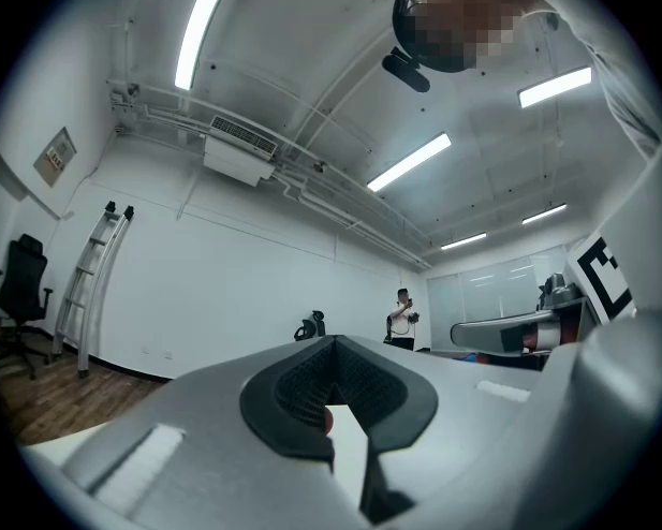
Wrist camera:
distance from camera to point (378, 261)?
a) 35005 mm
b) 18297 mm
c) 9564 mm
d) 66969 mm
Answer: c)
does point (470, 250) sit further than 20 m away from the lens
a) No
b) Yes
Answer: a)
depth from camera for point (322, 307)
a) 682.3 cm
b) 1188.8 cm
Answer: a)
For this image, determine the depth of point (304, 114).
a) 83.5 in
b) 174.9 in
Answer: b)
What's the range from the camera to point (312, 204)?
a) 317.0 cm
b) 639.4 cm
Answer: b)
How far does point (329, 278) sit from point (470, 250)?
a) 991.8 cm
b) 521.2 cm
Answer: a)
